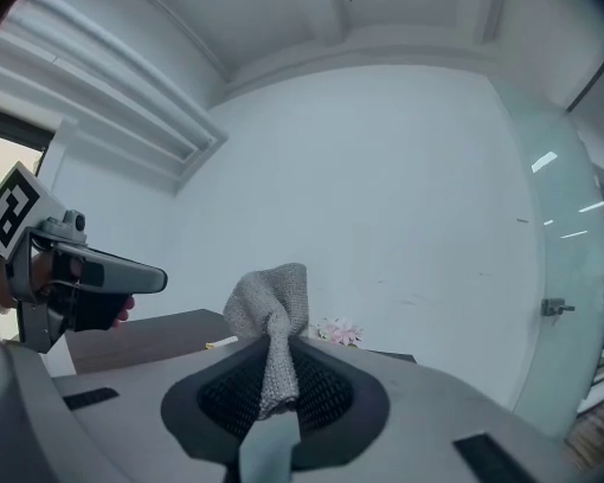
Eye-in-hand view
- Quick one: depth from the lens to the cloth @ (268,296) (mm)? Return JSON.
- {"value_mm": 125}
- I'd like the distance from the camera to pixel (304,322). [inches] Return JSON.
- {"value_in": 4.8}
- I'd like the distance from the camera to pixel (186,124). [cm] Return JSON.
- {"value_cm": 106.8}
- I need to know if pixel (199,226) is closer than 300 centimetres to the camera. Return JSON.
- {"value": true}
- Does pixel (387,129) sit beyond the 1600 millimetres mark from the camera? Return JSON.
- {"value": false}
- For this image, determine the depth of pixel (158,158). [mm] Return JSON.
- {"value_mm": 1210}
